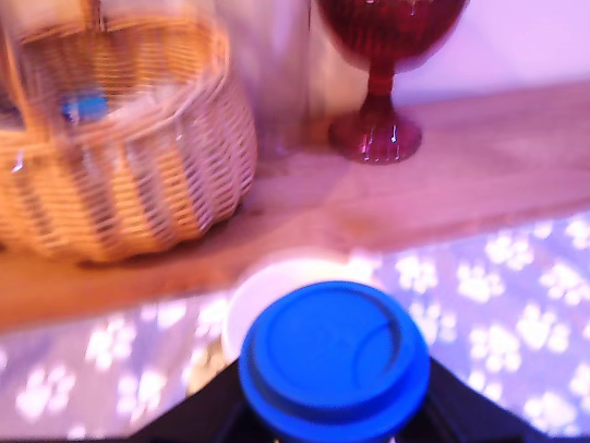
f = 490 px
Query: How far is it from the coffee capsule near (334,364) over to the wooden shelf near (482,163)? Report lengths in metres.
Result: 0.405 m
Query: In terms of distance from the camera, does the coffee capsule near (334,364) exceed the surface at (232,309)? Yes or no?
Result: no
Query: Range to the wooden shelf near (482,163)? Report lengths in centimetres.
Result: 44.9 cm
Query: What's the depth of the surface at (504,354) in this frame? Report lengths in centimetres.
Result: 30.2 cm
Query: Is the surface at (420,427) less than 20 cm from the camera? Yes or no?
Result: yes
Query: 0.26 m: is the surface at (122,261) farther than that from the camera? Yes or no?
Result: yes
